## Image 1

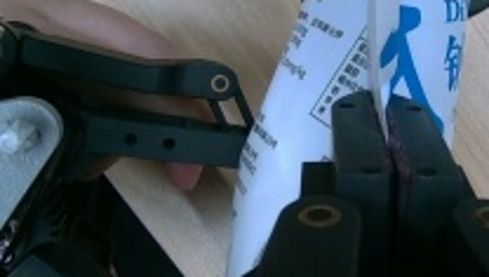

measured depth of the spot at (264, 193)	12.9 cm
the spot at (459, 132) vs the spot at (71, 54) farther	the spot at (459, 132)
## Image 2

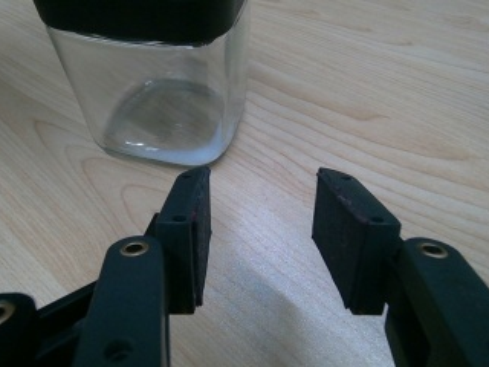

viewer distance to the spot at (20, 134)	17.4 cm
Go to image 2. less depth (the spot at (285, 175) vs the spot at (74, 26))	the spot at (74, 26)
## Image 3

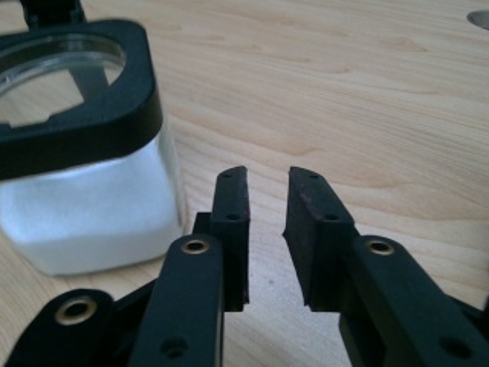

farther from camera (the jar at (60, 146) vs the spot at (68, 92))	the spot at (68, 92)
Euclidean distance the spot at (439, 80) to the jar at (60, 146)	25.8 cm
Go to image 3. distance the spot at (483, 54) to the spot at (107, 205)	30.6 cm
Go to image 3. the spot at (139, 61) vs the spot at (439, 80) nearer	the spot at (139, 61)
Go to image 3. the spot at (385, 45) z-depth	28.4 cm
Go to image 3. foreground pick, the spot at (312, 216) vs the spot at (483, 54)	the spot at (312, 216)
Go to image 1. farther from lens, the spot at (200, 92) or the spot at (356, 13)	the spot at (200, 92)
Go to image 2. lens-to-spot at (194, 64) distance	12.0 cm
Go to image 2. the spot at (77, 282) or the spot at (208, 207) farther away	the spot at (77, 282)
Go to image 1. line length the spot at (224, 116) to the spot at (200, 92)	1.3 cm
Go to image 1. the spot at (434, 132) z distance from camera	8.9 cm
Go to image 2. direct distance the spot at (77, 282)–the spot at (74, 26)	9.2 cm
